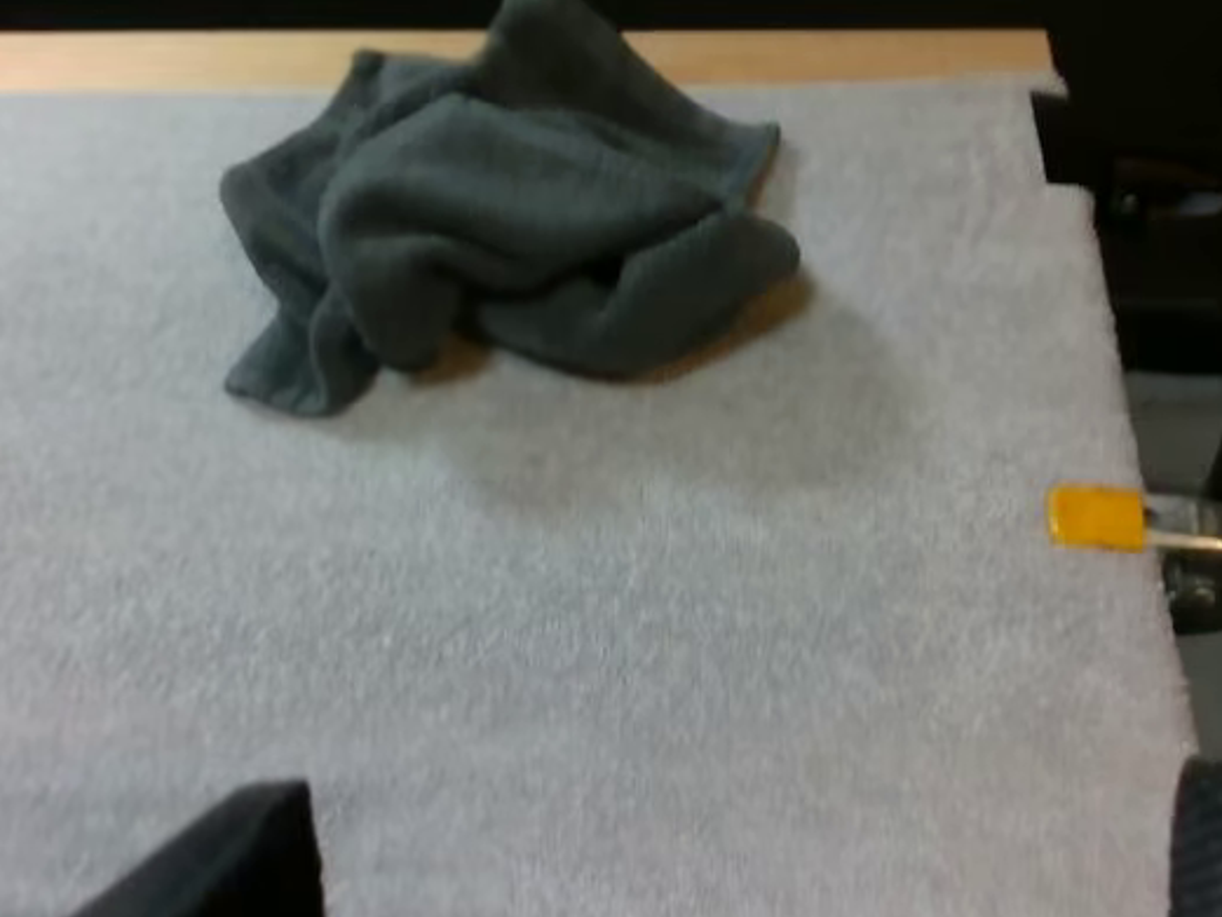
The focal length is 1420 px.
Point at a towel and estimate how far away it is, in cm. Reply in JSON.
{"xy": [531, 198], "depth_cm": 57.4}
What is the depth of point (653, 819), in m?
0.47
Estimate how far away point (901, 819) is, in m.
0.47
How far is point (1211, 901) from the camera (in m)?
0.11
